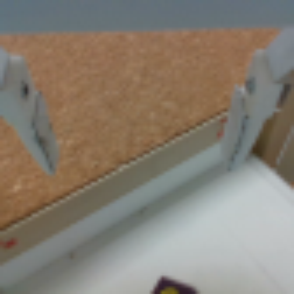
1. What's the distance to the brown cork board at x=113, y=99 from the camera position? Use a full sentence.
From where the picture was taken, the brown cork board at x=113, y=99 is about 30.4 cm away.
